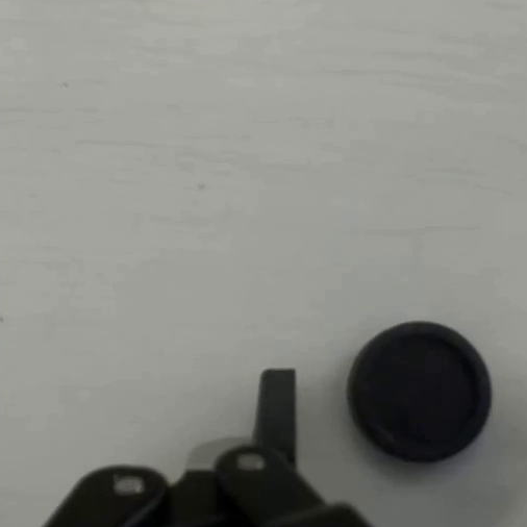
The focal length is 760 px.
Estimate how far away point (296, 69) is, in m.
0.18
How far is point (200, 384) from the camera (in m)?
0.17
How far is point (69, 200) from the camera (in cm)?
17.4
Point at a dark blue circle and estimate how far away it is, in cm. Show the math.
Position in the image: (421, 393)
Edges: (347, 392), (491, 392)
Size in pixels = 491 − 347 = 144 px
True size ≈ 3.2 cm
Distance = focal length × true size ÷ size in pixels = 760 × 3.2 ÷ 144 = 16.9 cm
